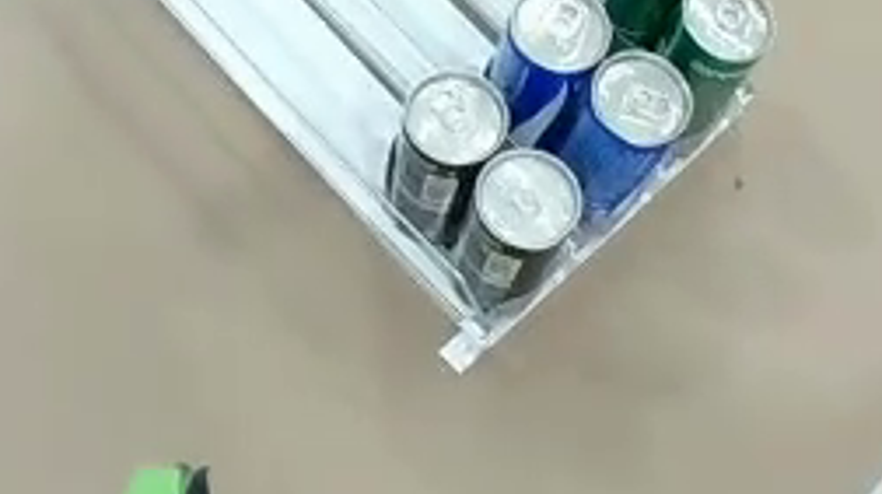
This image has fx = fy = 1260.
Imagine a barrier running down the right edge of the frame. Which would be nearer to it sideways, the green can at [726, 26] or the blue-and-white can at [554, 43]?
The green can

Putting the blue-and-white can at [554, 43] into the spot the green can at [726, 26] currently occupies means moving it which way in the image, right or left?
Right

